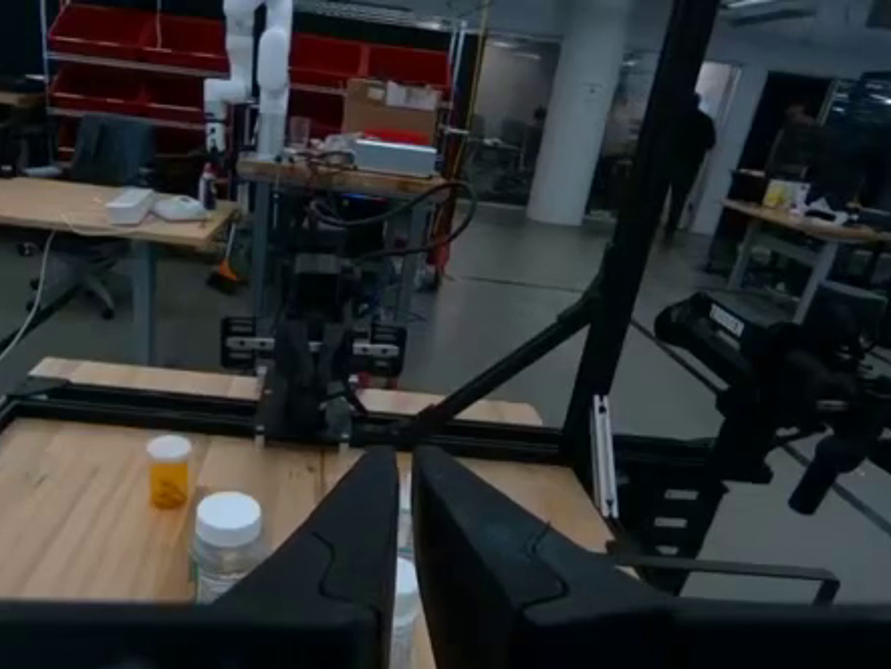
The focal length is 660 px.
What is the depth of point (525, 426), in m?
0.922
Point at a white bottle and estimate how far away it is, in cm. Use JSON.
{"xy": [230, 551], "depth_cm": 49.1}
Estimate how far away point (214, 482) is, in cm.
74.2
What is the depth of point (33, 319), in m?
3.306
